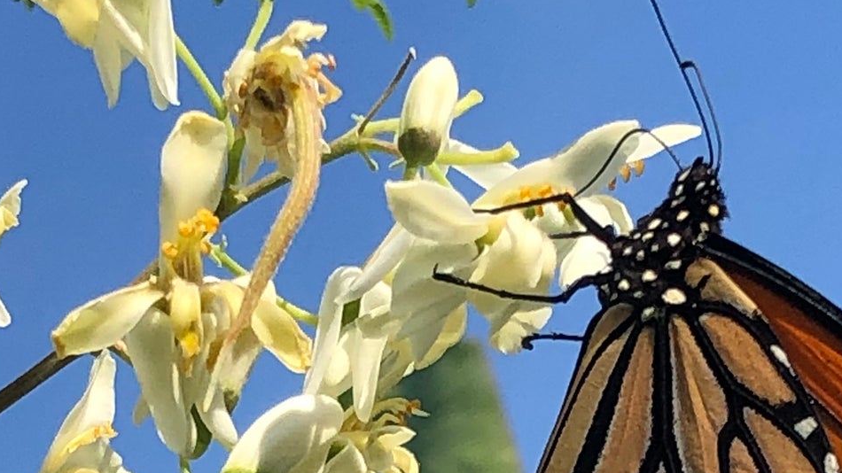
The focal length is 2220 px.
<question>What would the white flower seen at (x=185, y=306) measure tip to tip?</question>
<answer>0.031 m</answer>
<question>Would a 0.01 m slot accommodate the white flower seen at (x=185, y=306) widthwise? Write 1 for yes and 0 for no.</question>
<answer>0</answer>
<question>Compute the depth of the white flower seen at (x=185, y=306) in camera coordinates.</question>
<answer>0.202 m</answer>
